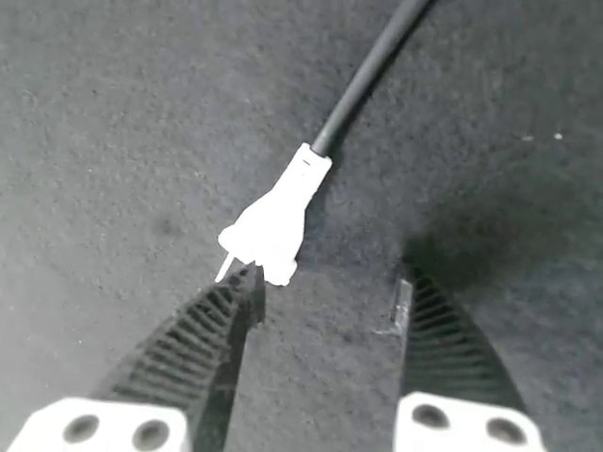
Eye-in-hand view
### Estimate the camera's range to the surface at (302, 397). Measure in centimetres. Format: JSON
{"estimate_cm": 15.4}

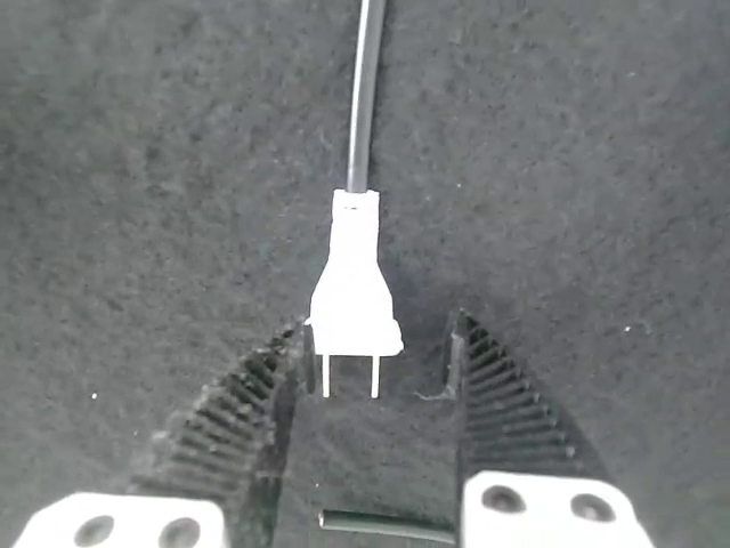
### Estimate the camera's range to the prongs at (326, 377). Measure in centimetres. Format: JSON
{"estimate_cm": 13.8}

